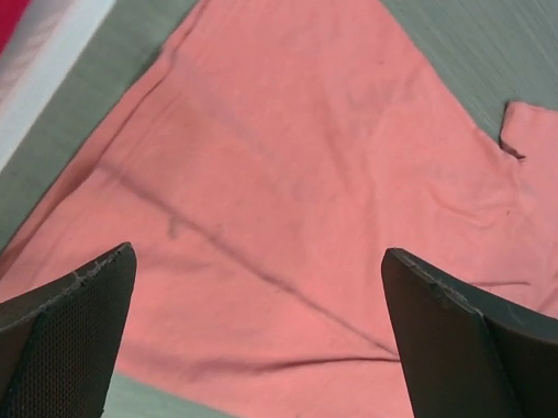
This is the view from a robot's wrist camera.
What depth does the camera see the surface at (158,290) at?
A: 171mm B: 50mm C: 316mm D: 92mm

C: 316mm

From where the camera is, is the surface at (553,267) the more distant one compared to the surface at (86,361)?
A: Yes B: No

A: Yes

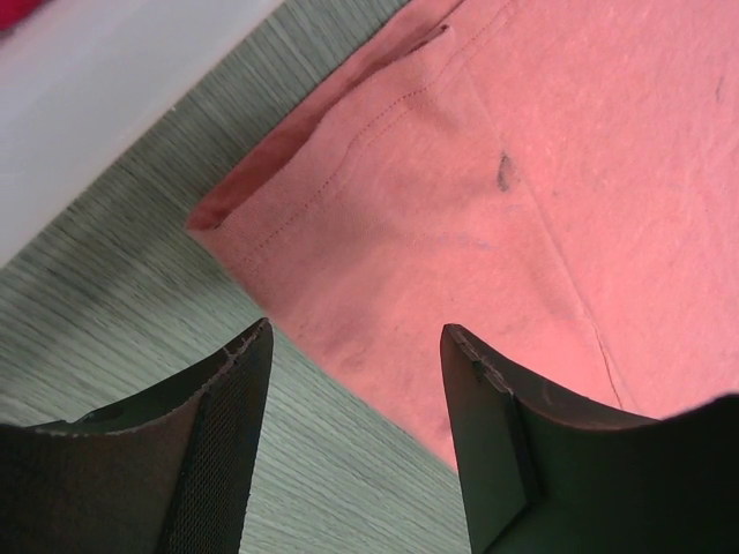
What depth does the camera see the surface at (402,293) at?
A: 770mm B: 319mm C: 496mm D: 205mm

D: 205mm

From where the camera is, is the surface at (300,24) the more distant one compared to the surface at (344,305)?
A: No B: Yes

A: No

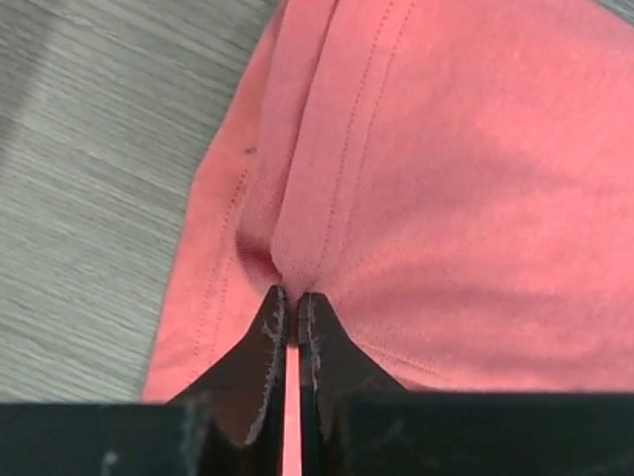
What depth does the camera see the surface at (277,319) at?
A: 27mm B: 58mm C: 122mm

C: 122mm

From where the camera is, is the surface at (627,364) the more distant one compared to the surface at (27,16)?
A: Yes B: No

A: Yes

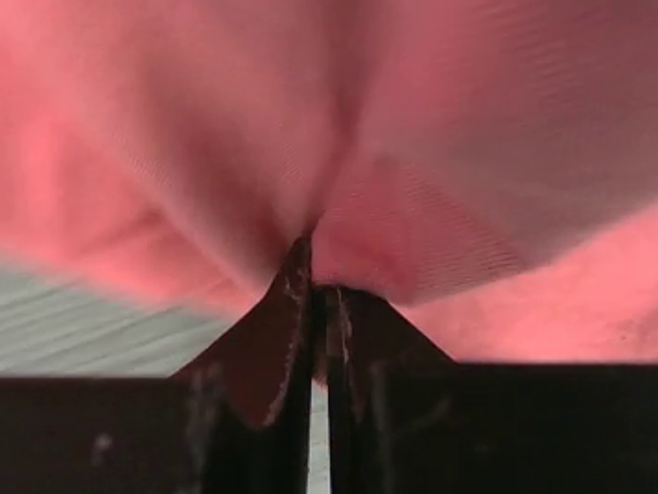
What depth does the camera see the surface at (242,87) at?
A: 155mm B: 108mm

A: 155mm

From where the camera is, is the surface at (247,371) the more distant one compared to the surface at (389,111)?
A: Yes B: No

B: No

